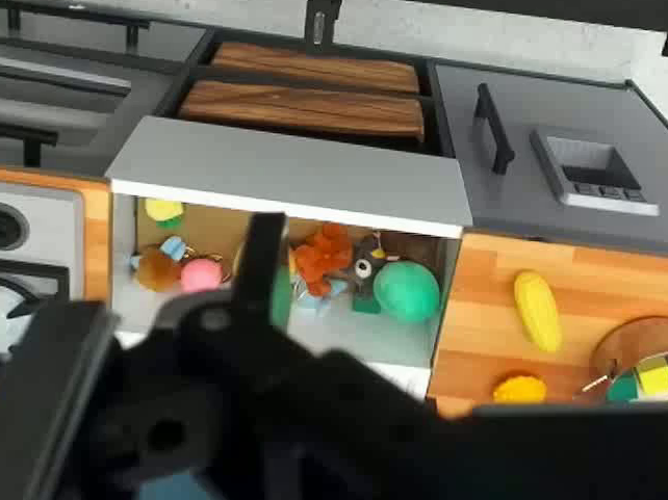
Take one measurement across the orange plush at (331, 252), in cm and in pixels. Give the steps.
Physical span ≈ 6.9 cm
Opposite edges: (303, 279), (349, 237)
Span in pixels = √((349 − 303)² + (279 − 237)²) = 62 px
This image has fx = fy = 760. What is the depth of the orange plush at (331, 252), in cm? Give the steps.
Distance from the camera = focal length × physical span ÷ span in pixels = 760 × 6.9 ÷ 62 = 84.6 cm
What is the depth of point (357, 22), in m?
1.26
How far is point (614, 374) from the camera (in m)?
0.77
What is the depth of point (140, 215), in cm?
85.6
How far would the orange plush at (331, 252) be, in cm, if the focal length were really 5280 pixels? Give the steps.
Distance from the camera = focal length × physical span ÷ span in pixels = 5280 × 6.9 ÷ 62 = 587.6 cm
